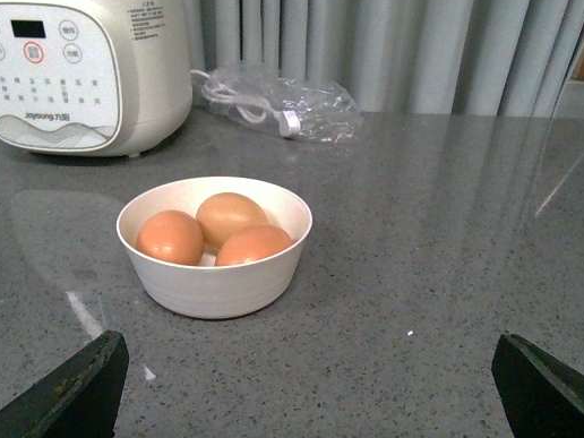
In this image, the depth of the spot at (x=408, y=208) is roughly 411mm.
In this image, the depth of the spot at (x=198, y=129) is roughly 593mm.
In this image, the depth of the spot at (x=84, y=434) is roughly 78mm.
